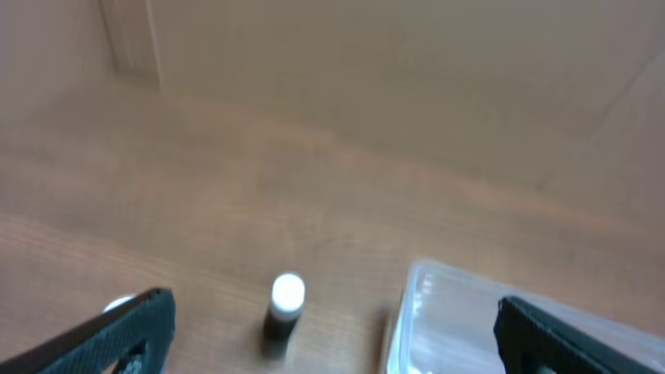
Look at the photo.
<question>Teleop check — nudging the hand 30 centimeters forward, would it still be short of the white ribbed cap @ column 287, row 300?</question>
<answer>no</answer>
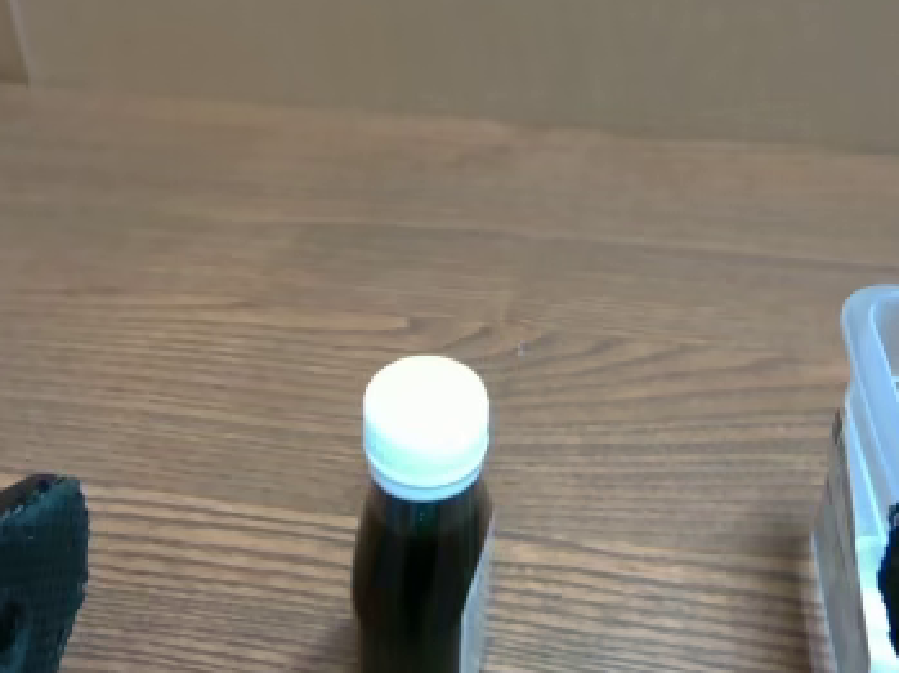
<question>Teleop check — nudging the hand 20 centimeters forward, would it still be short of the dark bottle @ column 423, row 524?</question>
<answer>no</answer>
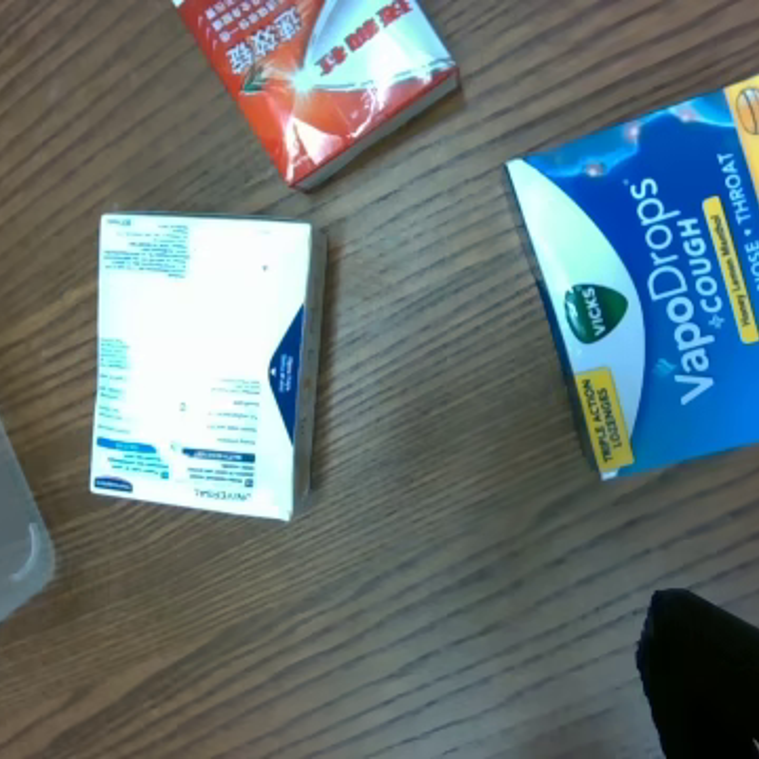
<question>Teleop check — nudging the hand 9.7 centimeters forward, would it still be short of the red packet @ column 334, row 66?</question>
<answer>yes</answer>
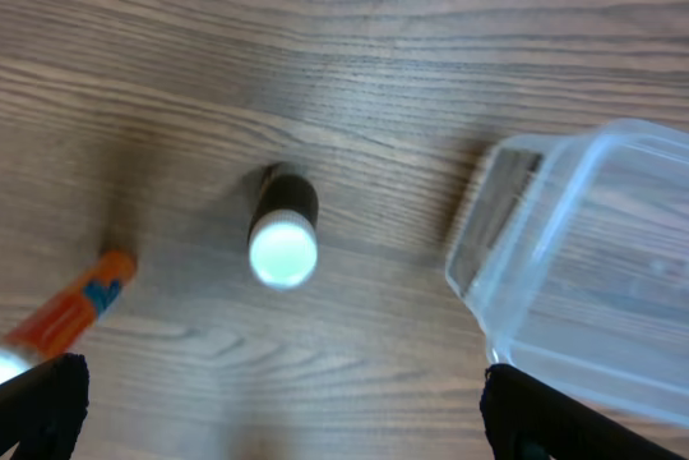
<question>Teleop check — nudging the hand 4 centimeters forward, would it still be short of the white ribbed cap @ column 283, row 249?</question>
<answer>yes</answer>
